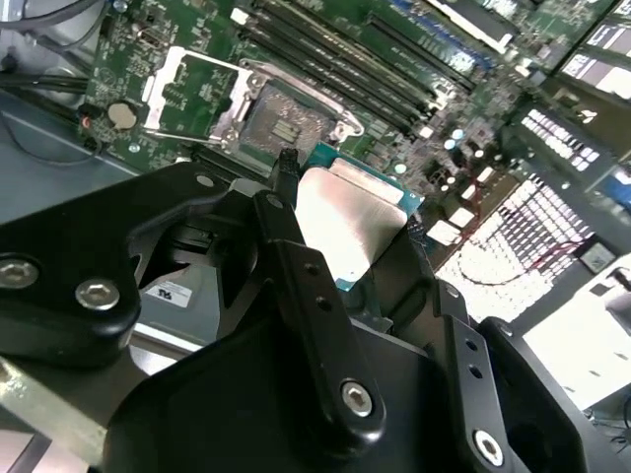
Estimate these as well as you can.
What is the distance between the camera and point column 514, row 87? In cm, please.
roughly 28.0 cm
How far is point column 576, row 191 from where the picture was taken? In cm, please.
roughly 22.5 cm
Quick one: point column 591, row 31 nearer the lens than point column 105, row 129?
yes
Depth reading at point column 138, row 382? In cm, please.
roughly 6.3 cm
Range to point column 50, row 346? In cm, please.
roughly 5.7 cm
